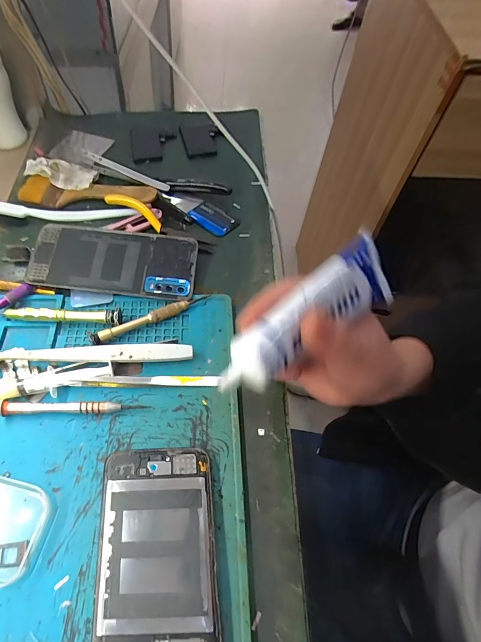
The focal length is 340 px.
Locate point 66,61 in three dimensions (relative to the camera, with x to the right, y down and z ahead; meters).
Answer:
(-0.456, -0.624, 0.967)

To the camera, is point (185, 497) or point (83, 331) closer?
point (185, 497)

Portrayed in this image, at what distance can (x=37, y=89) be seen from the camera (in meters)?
0.486

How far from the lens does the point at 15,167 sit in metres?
0.436

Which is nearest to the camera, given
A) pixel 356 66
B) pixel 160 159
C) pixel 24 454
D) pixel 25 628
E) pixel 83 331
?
pixel 25 628

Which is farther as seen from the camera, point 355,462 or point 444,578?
point 355,462

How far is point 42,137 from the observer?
0.488 meters

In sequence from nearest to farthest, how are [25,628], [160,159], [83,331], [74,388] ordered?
[25,628]
[74,388]
[83,331]
[160,159]

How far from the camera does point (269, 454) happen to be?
0.246 meters

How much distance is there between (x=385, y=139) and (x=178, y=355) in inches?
28.69

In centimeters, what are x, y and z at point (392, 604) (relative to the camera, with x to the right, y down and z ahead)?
(16.8, 32.0, 35.7)

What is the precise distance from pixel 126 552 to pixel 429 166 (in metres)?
0.766

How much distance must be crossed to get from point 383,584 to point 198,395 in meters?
0.335

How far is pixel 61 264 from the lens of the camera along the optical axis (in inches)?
12.75

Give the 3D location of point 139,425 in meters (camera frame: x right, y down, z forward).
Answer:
(-0.080, 0.083, 0.247)

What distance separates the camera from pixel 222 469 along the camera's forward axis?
23.3 cm

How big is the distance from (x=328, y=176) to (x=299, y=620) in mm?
1429

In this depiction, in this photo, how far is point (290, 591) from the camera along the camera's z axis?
0.621ft

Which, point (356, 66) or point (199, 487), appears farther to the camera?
point (356, 66)

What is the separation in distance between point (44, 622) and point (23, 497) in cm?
7.9

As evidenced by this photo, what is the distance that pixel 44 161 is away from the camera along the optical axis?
1.389 ft

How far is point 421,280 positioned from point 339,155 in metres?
0.531

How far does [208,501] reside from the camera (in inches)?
8.25
